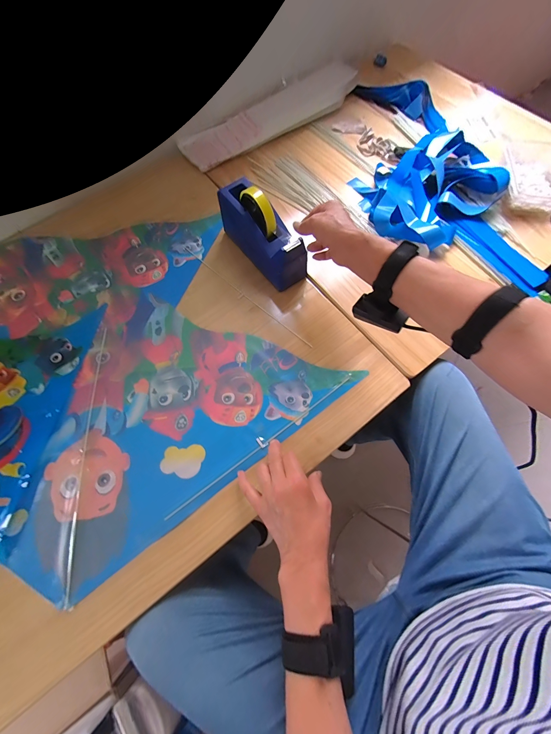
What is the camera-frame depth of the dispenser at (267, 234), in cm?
51.0
